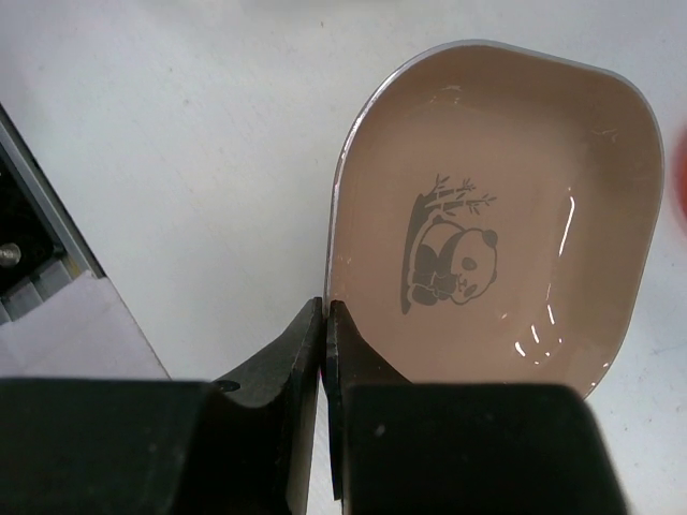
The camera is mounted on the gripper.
<question>the surface at [522, 279] further from lens than the surface at [20, 45]</question>
<answer>No.</answer>
<question>How far is the surface at [340, 189] from where the picture was taken?</question>
<answer>Maybe 14.8cm.</answer>
<question>Tell me how far into the scene the surface at [351, 338] sits, measured from the camera.</question>
<answer>Depth: 10.5cm.</answer>
<question>Tell me: the surface at [539, 312] or the surface at [253, 222], which is nearer the camera?</question>
<answer>The surface at [539, 312] is nearer the lens.</answer>
